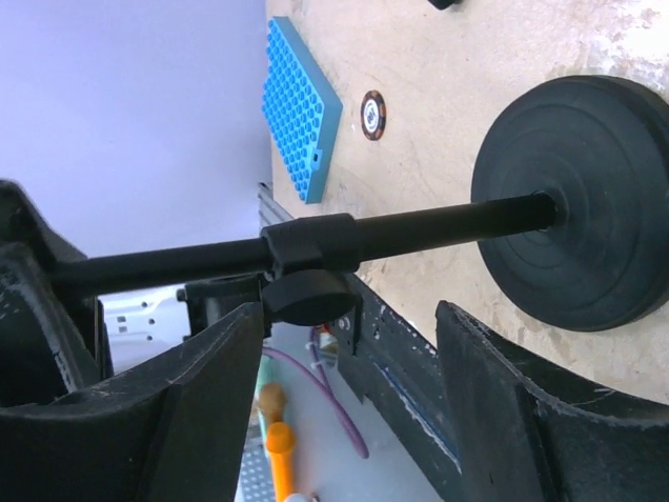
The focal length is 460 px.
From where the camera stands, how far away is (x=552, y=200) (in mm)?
196

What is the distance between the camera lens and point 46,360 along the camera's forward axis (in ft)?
0.463

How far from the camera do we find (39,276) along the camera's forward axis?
116mm

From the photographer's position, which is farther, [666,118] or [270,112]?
[270,112]

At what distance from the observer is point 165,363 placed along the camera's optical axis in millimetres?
93

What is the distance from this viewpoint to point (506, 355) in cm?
9.4

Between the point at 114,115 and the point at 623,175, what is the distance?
0.654 meters

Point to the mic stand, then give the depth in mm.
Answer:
(586, 203), 183 mm

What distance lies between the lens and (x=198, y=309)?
453 millimetres

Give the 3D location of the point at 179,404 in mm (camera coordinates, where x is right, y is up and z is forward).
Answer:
(-26, -25, 76)

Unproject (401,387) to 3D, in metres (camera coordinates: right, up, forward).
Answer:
(0.058, -0.118, 0.390)

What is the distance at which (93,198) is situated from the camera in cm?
67.3

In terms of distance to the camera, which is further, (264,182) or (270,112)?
(264,182)

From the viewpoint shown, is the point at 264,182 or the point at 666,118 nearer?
the point at 666,118

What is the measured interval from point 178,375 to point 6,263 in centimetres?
5.5

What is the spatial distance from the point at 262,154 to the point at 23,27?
0.339 m

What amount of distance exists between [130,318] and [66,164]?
320 millimetres

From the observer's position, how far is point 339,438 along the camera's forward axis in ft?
1.825
